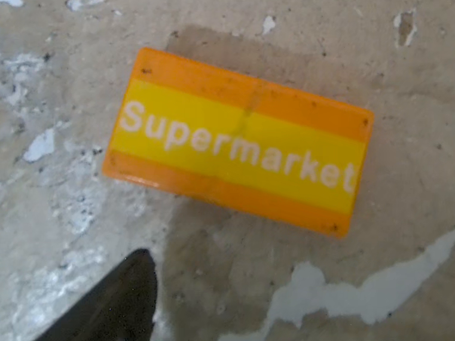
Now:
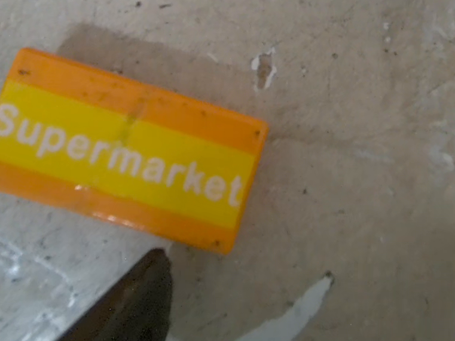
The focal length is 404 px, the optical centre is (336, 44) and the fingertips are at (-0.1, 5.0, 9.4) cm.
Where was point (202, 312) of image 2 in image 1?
[341, 246]
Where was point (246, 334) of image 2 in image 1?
[379, 271]
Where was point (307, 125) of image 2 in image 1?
[444, 85]
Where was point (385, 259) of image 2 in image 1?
out of view
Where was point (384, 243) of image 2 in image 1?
out of view
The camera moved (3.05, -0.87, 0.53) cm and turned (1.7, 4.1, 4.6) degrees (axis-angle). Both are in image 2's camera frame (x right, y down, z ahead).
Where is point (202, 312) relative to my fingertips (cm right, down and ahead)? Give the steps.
Same point in image 1: (341, 246)
Lens distortion: small
Without the rotation = (341, 246) rotated by (-1.7, -4.1, -4.6) degrees = (329, 261)
Parallax in x = 329 − 202 = 127 px
Pixels from centre = 329 − 336 = -7 px
Depth = (focal length × move right − pixels from centre × move ahead) ÷ parallax = (404 × 3.05 − (-7) × 0.53) ÷ 127 = (1232.2 − (-3.71)) ÷ 127 = 1235.91 ÷ 127 = 9.7 cm
Right of the camera ≈ -3.2 cm
Down from the camera ≈ 6.0 cm
Offset = (right, down, depth) − fingertips = (-3.2, 6.0, 9.7) − (-0.1, 5.0, 9.4) = (-3.1, 1.0, 0.3) cm
Between the fingers? maybe
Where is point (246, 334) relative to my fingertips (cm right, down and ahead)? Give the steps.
Same point in image 1: (379, 271)
Lens distortion: small
Without the rotation = (379, 271) rotated by (-1.7, -4.1, -4.6) degrees = (369, 282)
Parallax in x = 369 − 246 = 123 px
Pixels from centre = 369 − 336 = 33 px
Depth = (focal length × move right − pixels from centre × move ahead) ÷ parallax = (404 × 3.05 − 33 × 0.53) ÷ 123 = (1232.2 − 17.49) ÷ 123 = 1214.71 ÷ 123 = 9.9 cm
Right of the camera ≈ -2.2 cm
Down from the camera ≈ 6.6 cm
Offset = (right, down, depth) − fingertips = (-2.2, 6.6, 9.9) − (-0.1, 5.0, 9.4) = (-2.1, 1.6, 0.5) cm
Between the fingers? maybe
